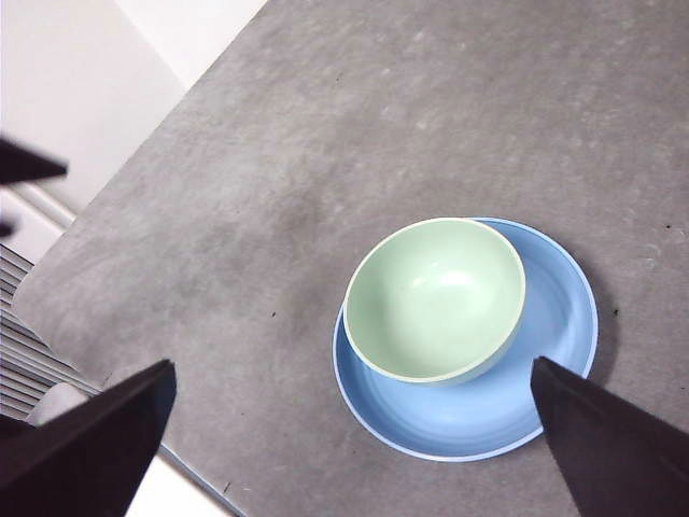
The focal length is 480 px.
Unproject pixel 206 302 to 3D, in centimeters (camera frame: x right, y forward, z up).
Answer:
(-16.2, 53.5, -5.0)

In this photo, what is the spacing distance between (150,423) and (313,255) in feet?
1.30

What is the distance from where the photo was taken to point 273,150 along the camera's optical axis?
64.8cm

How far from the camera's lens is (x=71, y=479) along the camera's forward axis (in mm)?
85

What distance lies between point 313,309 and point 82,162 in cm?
114.8

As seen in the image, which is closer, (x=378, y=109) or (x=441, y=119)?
(x=441, y=119)

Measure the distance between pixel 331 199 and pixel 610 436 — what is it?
46.8cm

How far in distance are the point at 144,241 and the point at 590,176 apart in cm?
53.9

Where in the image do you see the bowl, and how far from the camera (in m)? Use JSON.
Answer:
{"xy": [435, 297], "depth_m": 0.410}

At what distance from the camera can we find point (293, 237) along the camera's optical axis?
534 mm

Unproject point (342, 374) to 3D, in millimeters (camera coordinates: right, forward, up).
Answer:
(-8, 384, -93)

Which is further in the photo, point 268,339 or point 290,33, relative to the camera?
point 290,33

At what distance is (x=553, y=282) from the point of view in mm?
369

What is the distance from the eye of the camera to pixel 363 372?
39.4cm

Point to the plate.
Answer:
(553, 355)

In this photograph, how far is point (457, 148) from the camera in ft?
1.65

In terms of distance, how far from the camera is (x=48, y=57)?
116.7cm

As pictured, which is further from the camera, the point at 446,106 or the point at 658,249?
the point at 446,106

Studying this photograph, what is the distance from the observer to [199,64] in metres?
1.26
